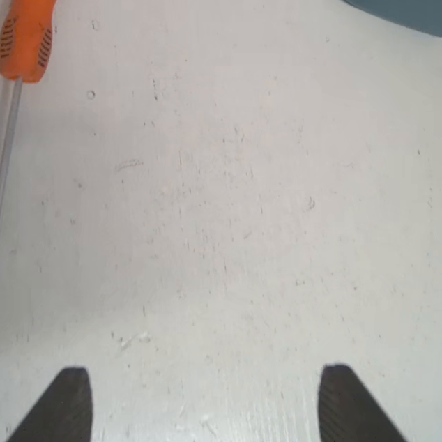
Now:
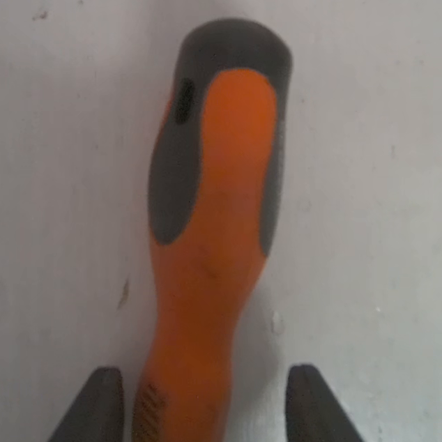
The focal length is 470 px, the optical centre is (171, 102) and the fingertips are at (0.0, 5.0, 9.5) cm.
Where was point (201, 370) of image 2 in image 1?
[35, 5]
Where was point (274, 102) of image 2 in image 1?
out of view
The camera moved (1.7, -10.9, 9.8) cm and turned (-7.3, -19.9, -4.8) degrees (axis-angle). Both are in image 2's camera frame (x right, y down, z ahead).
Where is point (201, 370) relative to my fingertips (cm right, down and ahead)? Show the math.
Match in image 1: (35, 5)
Lens distortion: small
Without the rotation = (35, 5) rotated by (7.3, 19.9, 4.8) degrees = (211, -60)
Parallax in y = -60 - 370 = -430 px
Pixels from centre = -60 - 102 = -162 px
Depth = (focal length · move down - pixels from centre · move ahead) / parallax = (470 · (-10.9) - (-162) · 9.8) / (-430) = (-5123 - (-1587.6)) / (-430) = -3535.4 / (-430) = 8.2 cm
Right of the camera ≈ 0.5 cm
Down from the camera ≈ 4.4 cm
Offset = (right, down, depth) - fingertips = (0.5, 4.4, 8.2) - (0.0, 5.0, 9.5) = (0.5, -0.6, -1.3) cm
Between the fingers? maybe
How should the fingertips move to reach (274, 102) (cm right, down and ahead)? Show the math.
Match in image 1: out of view, so can't triangulate
Estimated depth ≈ 8.3 cm
Right of the camera = (x - centre x) · depth / focal length = (274 - 171) · 8.3 / 470 = 1.8 cm
Down from the camera = (y - centre y) · depth / focal length = (102 - 102) · 8.3 / 470 = 0.0 cm
Offset = (right, down, depth) - fingertips = (1.8, 0.0, 8.3) - (0.0, 5.0, 9.5) = (1.8, -5.0, -1.2) cm
Between the fingers? no
